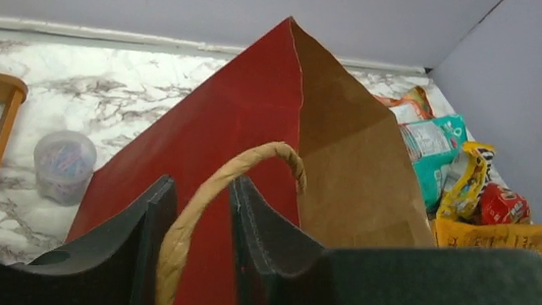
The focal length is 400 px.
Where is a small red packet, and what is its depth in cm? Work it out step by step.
Location: (505, 206)
Edge pixels: (505, 188), (505, 222)
Apparent size = 222 - 188 = 34 px
Actual size ~ 4.7 cm
Distance = focal length * actual size / apparent size = 400 * 4.7 / 34 = 55.3 cm
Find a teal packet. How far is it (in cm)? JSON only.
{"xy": [433, 142], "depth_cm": 55.6}
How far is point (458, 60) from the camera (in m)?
0.851
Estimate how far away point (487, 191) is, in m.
0.534
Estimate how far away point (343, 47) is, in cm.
76.6
